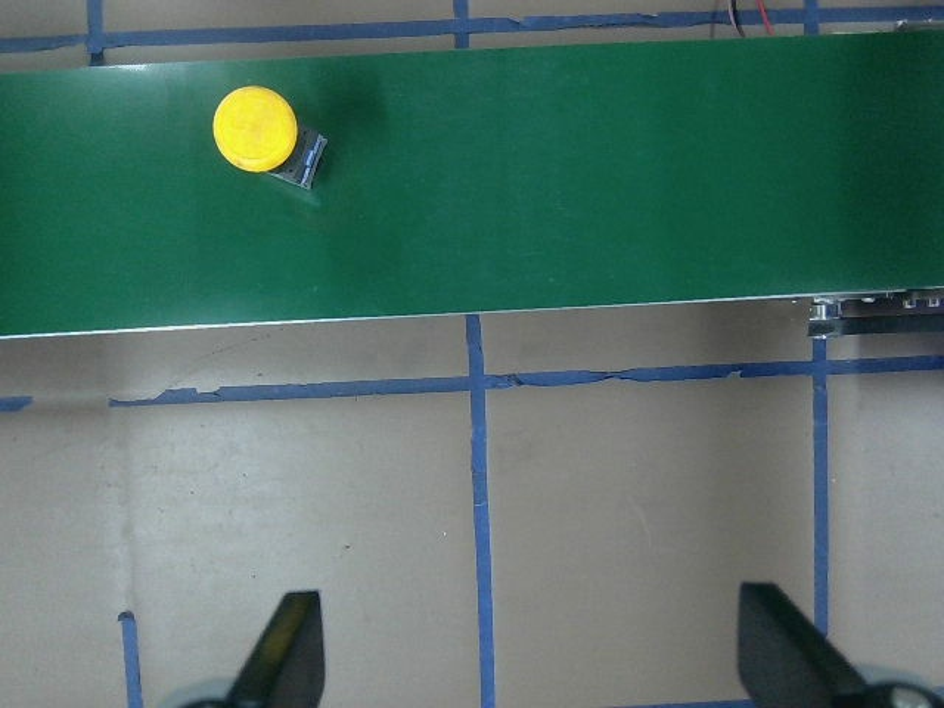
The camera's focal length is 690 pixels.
To line the gripper up with the yellow button at (254,121), it should move 127 millimeters to the left and 156 millimeters up.
The camera sees the yellow button at (254,121) at a depth of 357 millimeters.
